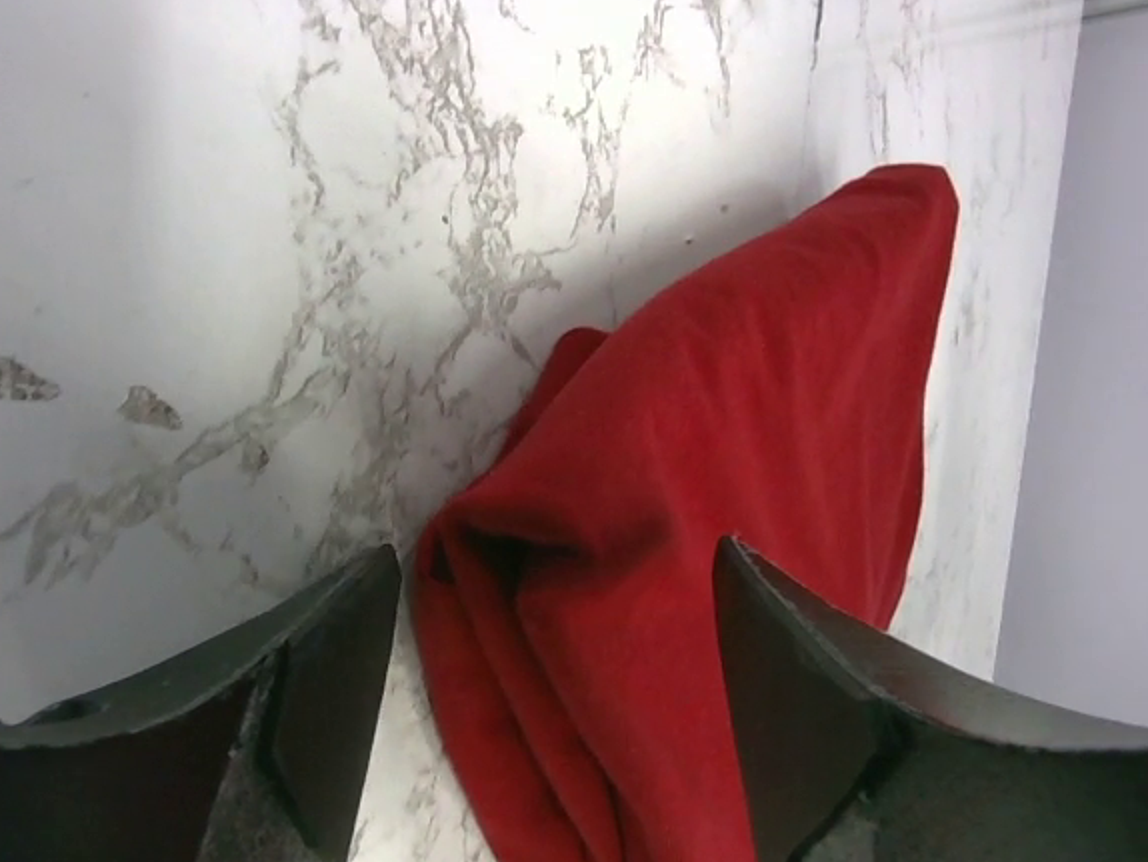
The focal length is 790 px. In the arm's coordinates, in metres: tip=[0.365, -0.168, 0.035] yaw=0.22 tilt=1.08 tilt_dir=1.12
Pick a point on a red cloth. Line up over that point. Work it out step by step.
Red cloth: at (753, 409)
Where the gripper would land: (548, 564)
Gap right in the picture ≈ 0.058 m
Gap up in the picture ≈ 0.028 m
Picture right, in the arm's axes = (cos(yaw), sin(yaw)) = (cos(0.22), sin(0.22)) = (0.976, 0.218)
Picture up, in the arm's axes = (-sin(yaw), cos(yaw)) = (-0.218, 0.976)
Move = gap right × picture right + gap up × picture up = 0.058 × (0.976, 0.218) + 0.028 × (-0.218, 0.976) = (0.051, 0.040) m
Target = tip + move = (0.365, -0.168) + (0.051, 0.040) = (0.416, -0.128) m
Length of the move = √(0.051² + 0.040²) = 0.065 m
Already lined up (within 0.02 m)? 0.065 ≥ 0.02, so no
